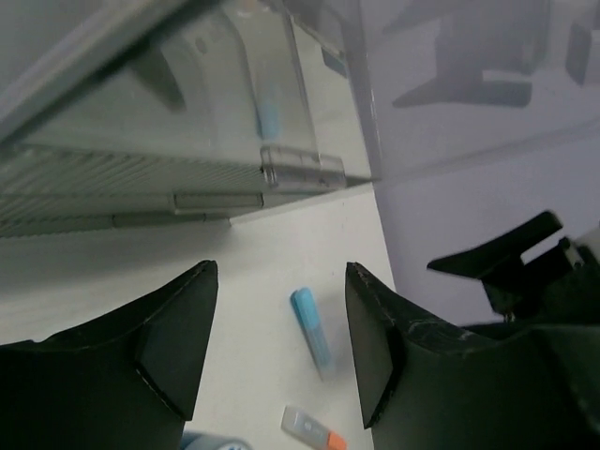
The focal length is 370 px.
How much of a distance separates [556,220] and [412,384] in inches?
13.87

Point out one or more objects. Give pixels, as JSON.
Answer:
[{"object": "drawer fronts", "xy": [187, 178]}]

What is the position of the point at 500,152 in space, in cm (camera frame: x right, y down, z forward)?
(37.7, -13.9, 66.4)

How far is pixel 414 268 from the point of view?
0.758m

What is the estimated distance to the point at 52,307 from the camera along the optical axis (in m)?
0.215

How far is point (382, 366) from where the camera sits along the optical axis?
85 millimetres

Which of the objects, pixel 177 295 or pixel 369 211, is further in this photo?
pixel 369 211

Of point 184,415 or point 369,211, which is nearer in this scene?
point 184,415

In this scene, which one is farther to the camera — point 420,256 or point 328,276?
point 420,256

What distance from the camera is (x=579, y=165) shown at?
60.8 cm

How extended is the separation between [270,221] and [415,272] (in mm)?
449

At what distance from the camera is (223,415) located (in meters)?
0.308

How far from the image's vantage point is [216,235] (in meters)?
0.341

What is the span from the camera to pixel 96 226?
0.770 ft

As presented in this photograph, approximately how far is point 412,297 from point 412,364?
0.749 meters

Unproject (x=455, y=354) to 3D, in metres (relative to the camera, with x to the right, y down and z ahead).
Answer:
(0.020, 0.016, 0.046)

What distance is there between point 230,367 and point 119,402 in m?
0.273

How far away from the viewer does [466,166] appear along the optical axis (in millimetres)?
694
